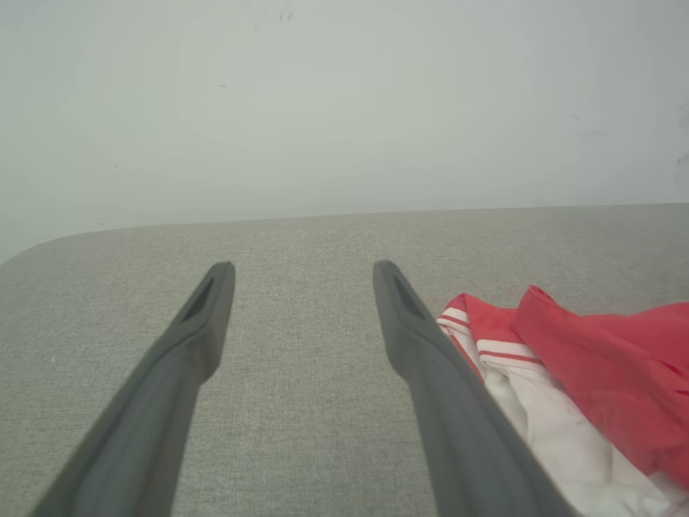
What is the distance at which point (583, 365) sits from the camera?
0.205 metres

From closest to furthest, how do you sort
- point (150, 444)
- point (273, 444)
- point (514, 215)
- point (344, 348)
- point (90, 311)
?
1. point (150, 444)
2. point (273, 444)
3. point (344, 348)
4. point (90, 311)
5. point (514, 215)

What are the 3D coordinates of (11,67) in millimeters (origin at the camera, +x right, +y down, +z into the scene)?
(-518, -298, 477)

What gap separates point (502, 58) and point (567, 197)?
0.300 meters

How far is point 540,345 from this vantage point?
0.759 feet

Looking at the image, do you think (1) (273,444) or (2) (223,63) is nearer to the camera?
(1) (273,444)

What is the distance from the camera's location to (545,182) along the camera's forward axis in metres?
0.671

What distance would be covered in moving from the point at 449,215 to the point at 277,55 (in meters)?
0.352

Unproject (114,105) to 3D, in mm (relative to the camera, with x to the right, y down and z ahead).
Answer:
(-369, -247, 523)

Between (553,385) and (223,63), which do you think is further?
(223,63)

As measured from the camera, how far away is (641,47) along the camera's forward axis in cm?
56.5

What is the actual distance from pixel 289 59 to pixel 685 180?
78.8 cm

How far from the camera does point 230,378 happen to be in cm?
23.8

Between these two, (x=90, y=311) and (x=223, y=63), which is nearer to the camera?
(x=90, y=311)

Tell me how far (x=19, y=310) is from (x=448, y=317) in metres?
0.385

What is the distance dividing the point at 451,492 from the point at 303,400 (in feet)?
0.592

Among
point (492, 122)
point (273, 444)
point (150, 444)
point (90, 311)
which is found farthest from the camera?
point (492, 122)

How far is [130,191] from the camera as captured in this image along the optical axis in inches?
23.55

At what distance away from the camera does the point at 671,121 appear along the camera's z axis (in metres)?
0.634

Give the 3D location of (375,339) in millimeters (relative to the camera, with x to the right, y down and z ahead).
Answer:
(23, 61, 270)

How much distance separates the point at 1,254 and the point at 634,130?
1225mm

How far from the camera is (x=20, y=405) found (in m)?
0.216

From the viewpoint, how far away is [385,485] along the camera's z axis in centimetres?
19.0
